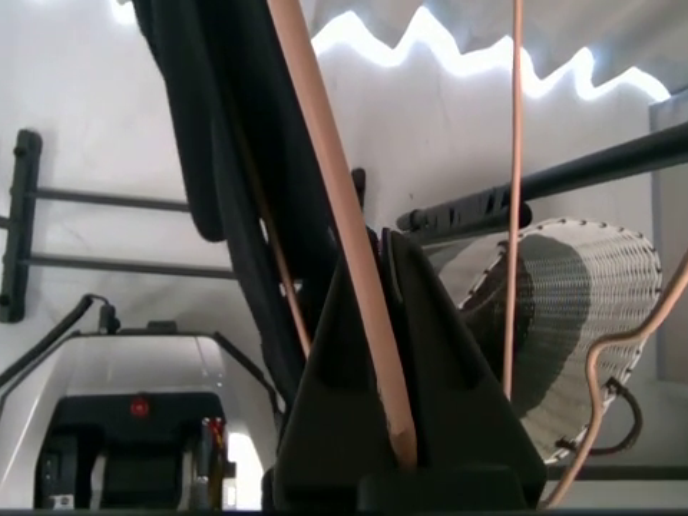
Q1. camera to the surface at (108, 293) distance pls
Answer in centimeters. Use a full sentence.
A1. The surface at (108, 293) lies at roughly 99 cm from the camera.

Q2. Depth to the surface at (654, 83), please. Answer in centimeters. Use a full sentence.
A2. The camera sees the surface at (654, 83) at a depth of 124 cm.

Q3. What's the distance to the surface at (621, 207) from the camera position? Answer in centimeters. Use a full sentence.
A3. The surface at (621, 207) sits 127 cm from the camera.

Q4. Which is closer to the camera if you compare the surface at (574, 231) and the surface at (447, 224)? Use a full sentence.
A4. Comparing how far the surface at (574, 231) and the surface at (447, 224) are from the camera, the nearer is the surface at (447, 224).

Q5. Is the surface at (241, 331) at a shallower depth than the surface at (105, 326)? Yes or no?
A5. no

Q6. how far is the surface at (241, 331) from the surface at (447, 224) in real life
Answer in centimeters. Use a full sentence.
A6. Measured point to point, the surface at (447, 224) and the surface at (241, 331) are 69 cm apart.

